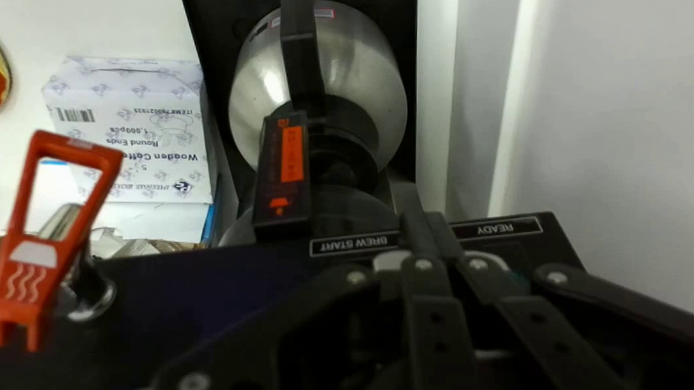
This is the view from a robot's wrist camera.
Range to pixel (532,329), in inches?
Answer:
3.8 in from the camera.
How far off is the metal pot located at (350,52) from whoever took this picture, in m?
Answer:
Looks like 0.416 m.
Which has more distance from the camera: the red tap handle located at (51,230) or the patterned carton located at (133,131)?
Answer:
The patterned carton, it's more distant.
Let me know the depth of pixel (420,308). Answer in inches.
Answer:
Somewhere near 4.0 in.
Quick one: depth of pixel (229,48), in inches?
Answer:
I'd estimate 18.8 in.
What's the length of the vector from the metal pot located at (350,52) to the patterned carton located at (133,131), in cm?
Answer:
My estimate is 23.4 cm.
